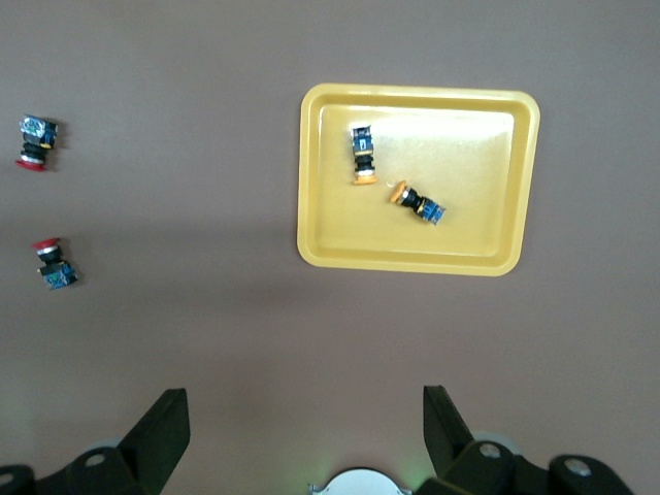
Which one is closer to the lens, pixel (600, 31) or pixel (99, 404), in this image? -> pixel (600, 31)
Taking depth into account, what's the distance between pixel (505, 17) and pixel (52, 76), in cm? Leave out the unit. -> 67.0
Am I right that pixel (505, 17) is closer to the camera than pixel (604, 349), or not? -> Yes.
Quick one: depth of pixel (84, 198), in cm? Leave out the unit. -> 63.5
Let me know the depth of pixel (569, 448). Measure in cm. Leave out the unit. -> 67.4
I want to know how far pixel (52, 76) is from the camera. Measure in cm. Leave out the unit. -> 59.8
